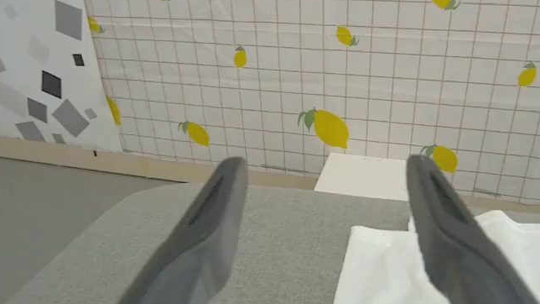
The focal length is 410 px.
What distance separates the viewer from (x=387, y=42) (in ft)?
2.698

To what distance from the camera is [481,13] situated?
742 millimetres

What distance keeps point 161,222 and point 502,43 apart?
27.67 inches

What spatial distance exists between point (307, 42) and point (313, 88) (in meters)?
0.104

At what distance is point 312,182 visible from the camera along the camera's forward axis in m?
1.037

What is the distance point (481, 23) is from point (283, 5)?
0.395 m

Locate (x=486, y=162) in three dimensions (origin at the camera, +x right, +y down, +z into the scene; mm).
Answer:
(476, 23, 870)

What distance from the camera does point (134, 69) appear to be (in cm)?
105.1

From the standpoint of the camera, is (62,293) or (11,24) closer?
(62,293)

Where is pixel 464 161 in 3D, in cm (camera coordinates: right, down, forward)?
(43.1, 2.1, 88.6)

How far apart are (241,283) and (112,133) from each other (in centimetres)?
95.1

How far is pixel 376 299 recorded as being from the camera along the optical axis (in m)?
0.289

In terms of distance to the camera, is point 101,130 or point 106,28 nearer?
point 106,28

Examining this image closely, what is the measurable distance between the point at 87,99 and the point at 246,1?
0.537 metres

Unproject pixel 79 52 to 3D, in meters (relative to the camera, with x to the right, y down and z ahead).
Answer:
(-0.478, -0.251, 1.076)

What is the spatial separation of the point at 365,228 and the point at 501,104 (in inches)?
23.96

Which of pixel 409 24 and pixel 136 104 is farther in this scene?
pixel 136 104

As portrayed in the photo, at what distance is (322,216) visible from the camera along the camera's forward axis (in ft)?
1.312

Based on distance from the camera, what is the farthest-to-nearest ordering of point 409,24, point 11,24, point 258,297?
point 11,24 → point 409,24 → point 258,297

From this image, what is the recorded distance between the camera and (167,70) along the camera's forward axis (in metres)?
1.023

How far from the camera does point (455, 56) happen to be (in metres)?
0.792

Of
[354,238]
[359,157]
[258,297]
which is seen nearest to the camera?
[258,297]

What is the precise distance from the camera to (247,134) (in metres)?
1.036
